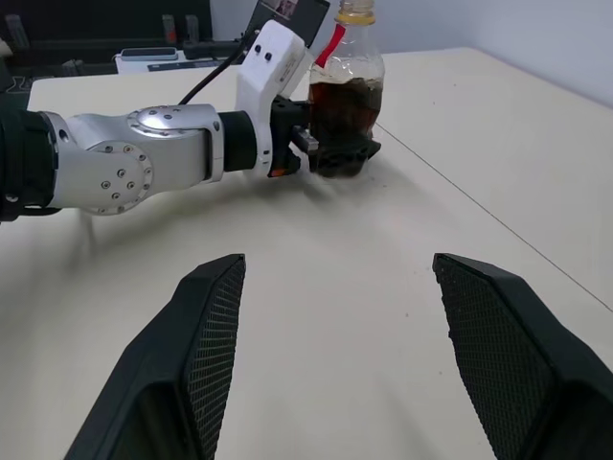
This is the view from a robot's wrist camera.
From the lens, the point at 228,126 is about 29.2 centimeters away.
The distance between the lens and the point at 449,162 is 41.7 centimeters.
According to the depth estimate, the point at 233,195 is 34.1 centimeters from the camera.
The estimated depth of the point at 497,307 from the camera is 7.2 centimeters.
